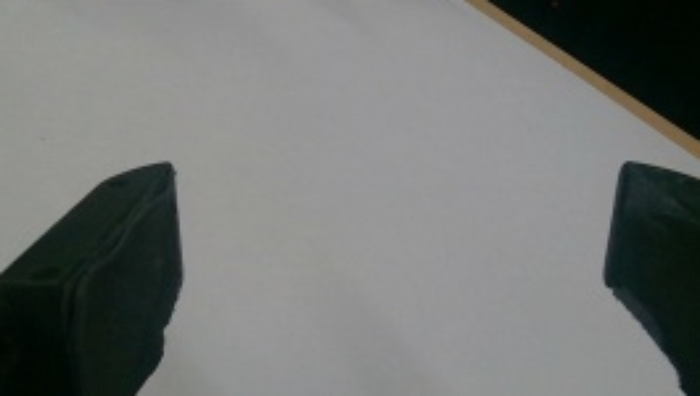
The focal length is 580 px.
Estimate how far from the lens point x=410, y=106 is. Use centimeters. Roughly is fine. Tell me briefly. Measured from the camera, point x=410, y=106 is 34 cm away.
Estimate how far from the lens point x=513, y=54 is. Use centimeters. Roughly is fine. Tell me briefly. Measured from the camera, point x=513, y=54 is 46 cm away.
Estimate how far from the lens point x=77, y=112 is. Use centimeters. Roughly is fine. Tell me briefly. Measured from the camera, point x=77, y=112 is 24 cm away.
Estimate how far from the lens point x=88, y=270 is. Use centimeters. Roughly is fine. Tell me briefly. Measured from the camera, point x=88, y=270 is 7 cm away.
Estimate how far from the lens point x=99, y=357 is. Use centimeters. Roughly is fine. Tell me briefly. Measured from the camera, point x=99, y=357 is 7 cm away.
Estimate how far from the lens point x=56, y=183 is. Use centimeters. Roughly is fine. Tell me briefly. Measured from the camera, point x=56, y=183 is 21 cm away.
